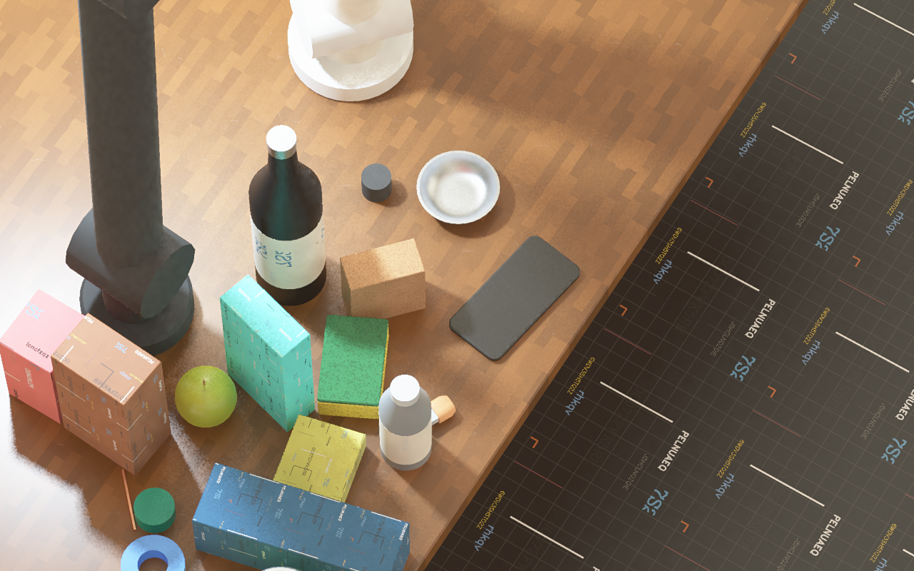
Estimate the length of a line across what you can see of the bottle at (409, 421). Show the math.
Physical size ≈ 5.4 cm
Endpoints: (379, 423), (431, 421)
Size in pixels = sqrt((431 - 379)^2 + (423 - 421)^2) = 52 px
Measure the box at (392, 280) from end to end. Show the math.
Physical size ≈ 9.4 cm
Endpoints: (341, 293), (424, 272)
Size in pixels = sqrt((424 - 341)^2 + (293 - 272)^2) = 86 px
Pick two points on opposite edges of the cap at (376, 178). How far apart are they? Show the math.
Physical size ≈ 4.2 cm
Endpoints: (376, 163), (376, 202)
Size in pixels = 202 - 163 = 39 px
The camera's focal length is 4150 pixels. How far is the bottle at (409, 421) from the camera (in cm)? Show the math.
Distance = focal length * physical size / size in pixels = 4150 * 5.4 / 52 = 431.0 cm
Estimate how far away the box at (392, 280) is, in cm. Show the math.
Distance = focal length * physical size / size in pixels = 4150 * 9.4 / 86 = 453.6 cm
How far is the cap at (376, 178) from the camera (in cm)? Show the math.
Distance = focal length * physical size / size in pixels = 4150 * 4.2 / 39 = 446.9 cm
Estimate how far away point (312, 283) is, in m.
4.409
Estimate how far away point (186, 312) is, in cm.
439.6
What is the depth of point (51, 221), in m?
4.482
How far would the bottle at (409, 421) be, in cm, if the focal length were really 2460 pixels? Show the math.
Distance = focal length * physical size / size in pixels = 2460 * 5.4 / 52 = 255.5 cm
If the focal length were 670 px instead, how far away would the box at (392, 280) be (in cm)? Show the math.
Distance = focal length * physical size / size in pixels = 670 * 9.4 / 86 = 73.2 cm
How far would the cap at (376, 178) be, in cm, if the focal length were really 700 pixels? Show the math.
Distance = focal length * physical size / size in pixels = 700 * 4.2 / 39 = 75.4 cm
